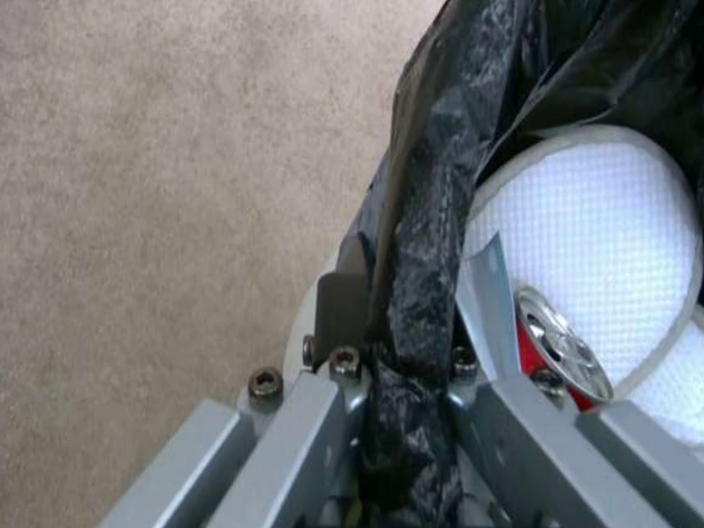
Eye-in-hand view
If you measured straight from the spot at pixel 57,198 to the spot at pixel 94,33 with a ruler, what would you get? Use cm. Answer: Around 15.0 cm.
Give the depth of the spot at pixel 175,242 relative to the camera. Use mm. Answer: The camera is 387 mm from the spot at pixel 175,242.
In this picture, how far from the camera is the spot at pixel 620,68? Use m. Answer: 0.164 m.
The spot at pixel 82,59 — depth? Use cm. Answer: I'd say 39.6 cm.
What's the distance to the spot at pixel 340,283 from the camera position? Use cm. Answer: It's 11.8 cm away.
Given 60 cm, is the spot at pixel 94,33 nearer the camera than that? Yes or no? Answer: yes
